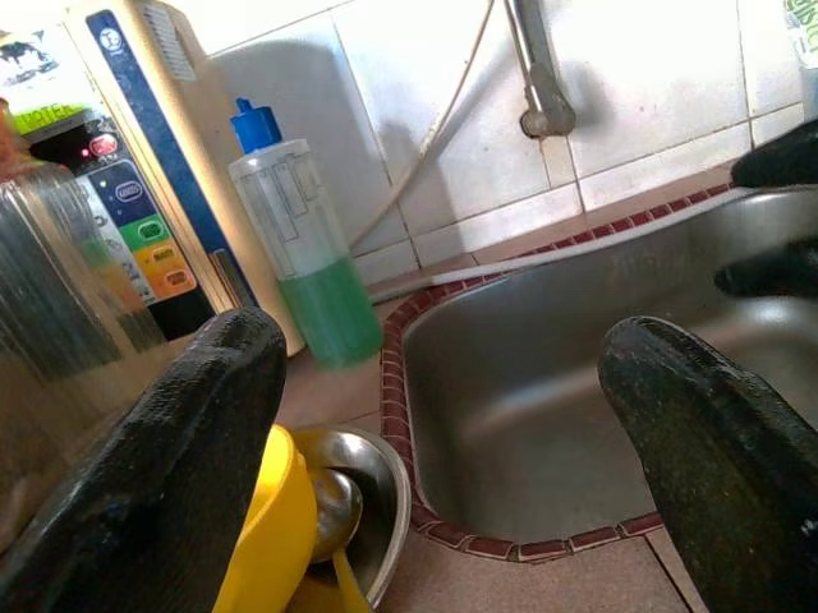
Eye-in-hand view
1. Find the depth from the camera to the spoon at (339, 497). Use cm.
~23 cm
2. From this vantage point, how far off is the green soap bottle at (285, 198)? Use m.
~0.36 m
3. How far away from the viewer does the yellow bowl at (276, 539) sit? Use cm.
~18 cm
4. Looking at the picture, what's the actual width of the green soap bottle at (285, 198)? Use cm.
~6 cm
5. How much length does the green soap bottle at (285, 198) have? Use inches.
~8 in
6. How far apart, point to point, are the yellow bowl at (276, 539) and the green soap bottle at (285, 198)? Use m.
~0.24 m
